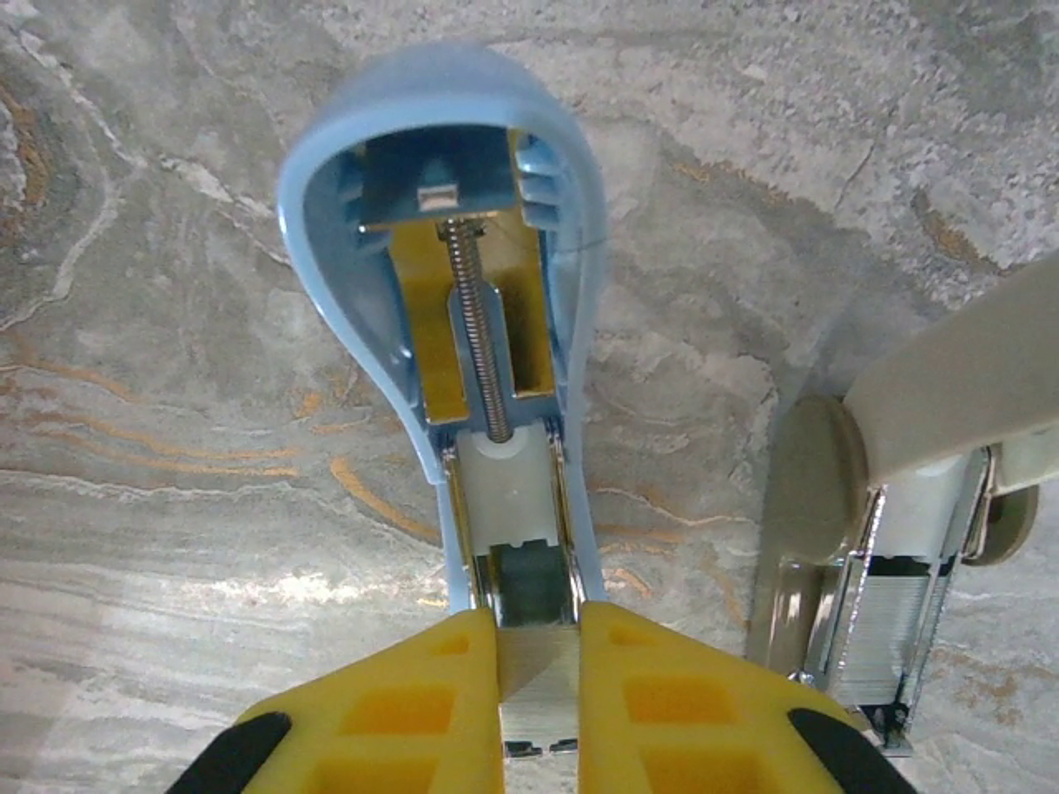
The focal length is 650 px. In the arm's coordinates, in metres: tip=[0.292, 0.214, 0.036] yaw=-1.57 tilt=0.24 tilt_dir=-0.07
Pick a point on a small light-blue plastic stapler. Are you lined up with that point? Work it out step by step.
Small light-blue plastic stapler: at (472, 316)
Going straight down, the gripper lands at: (539, 642)
Gap right in the image: about -0.007 m
Gap up in the image: about 0.048 m
Image right, in the arm's axes = (cos(yaw), sin(yaw)) = (cos(-1.57), sin(-1.57)) = (0.001, -1.000)
Image up, in the arm's axes = (-sin(yaw), cos(yaw)) = (1.000, 0.001)
Move = gap right * image right + gap up * image up = -0.007 * (0.001, -1.000) + 0.048 * (1.000, 0.001) = (0.048, 0.007) m
Target = tip + move = (0.292, 0.214) + (0.048, 0.007) = (0.340, 0.221) m
Length of the move = sqrt(0.048^2 + 0.007^2) = 0.049 m
Lined up (within 0.02 m)? 0.049 >= 0.02, so no
